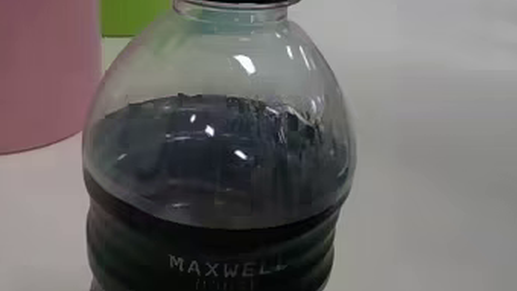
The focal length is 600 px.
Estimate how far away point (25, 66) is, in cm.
36.2
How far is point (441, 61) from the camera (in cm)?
54.8
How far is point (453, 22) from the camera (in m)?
0.658
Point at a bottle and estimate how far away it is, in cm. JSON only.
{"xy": [218, 244], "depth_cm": 13.1}
